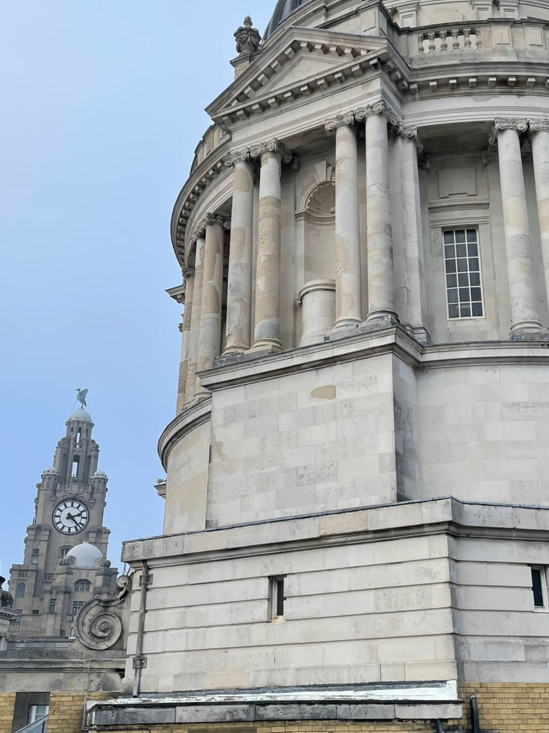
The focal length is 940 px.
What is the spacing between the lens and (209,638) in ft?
63.5

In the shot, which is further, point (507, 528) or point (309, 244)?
point (309, 244)

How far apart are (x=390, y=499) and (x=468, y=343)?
4414mm

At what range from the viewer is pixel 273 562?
19.0 meters

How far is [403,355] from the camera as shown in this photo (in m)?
20.5

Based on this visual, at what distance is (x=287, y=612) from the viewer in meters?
18.5

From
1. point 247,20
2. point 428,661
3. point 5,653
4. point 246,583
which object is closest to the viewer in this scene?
point 428,661

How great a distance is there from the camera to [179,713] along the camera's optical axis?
531 inches

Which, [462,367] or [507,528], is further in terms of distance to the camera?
[462,367]

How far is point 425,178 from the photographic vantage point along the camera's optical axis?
1019 inches

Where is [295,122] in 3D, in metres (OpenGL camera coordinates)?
(0.58, 6.60, -25.24)

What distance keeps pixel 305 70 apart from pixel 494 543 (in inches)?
562

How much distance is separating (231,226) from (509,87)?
8.49 m

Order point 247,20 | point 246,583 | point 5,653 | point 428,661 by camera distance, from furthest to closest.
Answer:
point 247,20 → point 5,653 → point 246,583 → point 428,661

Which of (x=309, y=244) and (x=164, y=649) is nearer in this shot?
(x=164, y=649)

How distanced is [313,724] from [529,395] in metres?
9.60

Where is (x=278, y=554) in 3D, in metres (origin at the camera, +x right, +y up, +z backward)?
(0.09, -3.78, -19.02)

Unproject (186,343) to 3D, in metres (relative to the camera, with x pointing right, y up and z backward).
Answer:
(-2.99, 0.79, -32.38)

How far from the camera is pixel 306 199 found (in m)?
26.0

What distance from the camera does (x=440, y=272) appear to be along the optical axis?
24.6 metres

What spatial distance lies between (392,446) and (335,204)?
829cm

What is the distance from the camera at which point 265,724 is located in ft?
45.3

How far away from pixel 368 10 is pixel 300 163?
453 centimetres
